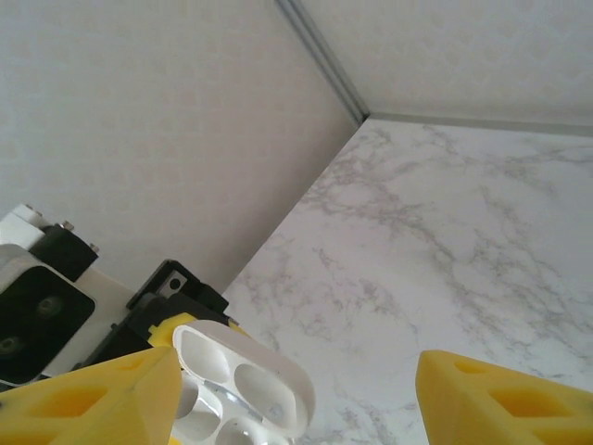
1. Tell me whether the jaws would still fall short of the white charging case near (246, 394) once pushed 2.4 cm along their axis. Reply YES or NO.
NO
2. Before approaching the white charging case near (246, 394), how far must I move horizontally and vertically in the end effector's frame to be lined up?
left 1.7 cm, down 2.6 cm
